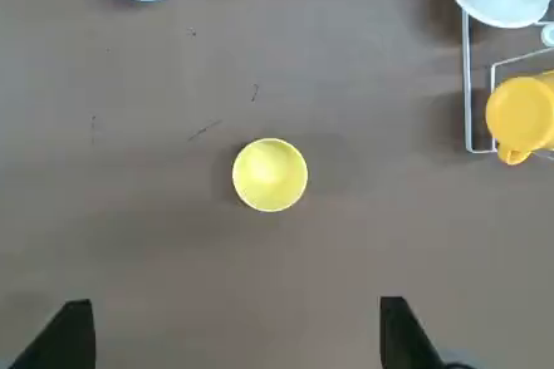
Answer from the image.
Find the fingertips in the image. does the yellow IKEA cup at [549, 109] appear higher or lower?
Higher.
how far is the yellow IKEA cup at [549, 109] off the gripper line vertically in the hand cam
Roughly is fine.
4 centimetres up.
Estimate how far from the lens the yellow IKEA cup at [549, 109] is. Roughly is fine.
40 centimetres.
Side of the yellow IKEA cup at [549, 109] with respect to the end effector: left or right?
Right.
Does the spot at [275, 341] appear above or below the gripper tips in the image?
Below.
